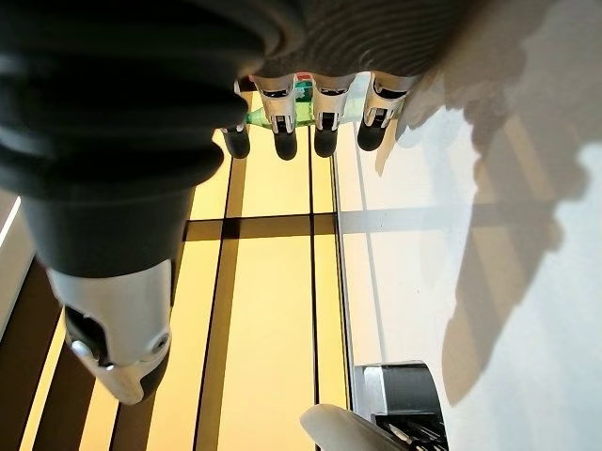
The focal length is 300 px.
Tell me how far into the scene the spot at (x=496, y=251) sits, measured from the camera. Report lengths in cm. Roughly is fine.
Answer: Close to 8 cm.
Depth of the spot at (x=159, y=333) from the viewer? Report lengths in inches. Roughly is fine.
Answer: Around 3 in.
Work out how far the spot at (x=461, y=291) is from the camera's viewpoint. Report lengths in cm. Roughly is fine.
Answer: I'd estimate 11 cm.
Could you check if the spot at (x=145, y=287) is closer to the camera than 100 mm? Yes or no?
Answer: Yes.
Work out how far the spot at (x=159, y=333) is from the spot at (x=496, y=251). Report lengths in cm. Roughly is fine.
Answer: Looks like 10 cm.
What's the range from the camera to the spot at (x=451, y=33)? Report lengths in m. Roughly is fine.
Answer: Roughly 0.08 m.
